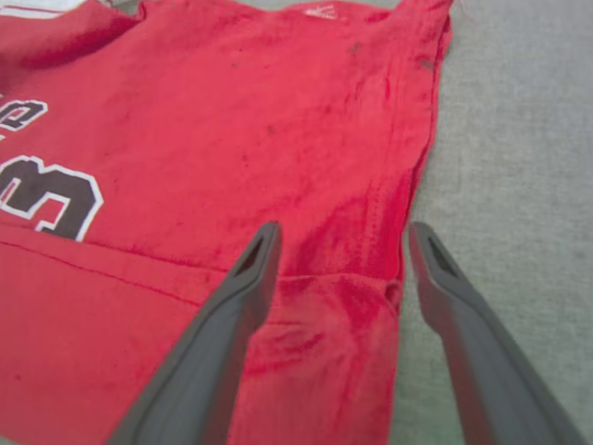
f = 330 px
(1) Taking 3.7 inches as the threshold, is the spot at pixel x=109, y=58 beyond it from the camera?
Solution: yes
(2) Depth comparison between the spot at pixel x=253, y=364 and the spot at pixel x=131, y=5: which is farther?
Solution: the spot at pixel x=131, y=5
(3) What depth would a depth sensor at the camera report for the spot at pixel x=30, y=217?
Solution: 6.8 inches
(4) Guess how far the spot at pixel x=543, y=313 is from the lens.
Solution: 4.1 inches
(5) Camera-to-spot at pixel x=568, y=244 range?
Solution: 4.3 inches
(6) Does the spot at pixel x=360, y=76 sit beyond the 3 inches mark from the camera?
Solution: yes
